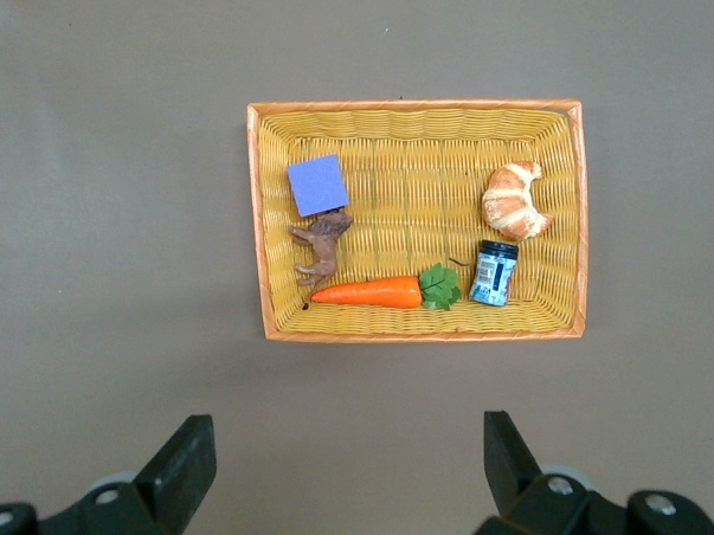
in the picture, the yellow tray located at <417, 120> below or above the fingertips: above
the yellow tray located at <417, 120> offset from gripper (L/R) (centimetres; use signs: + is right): +5.7
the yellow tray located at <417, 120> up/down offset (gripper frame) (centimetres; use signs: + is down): -17.3
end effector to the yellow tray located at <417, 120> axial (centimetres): 40.7
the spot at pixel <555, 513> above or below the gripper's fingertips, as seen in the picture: below
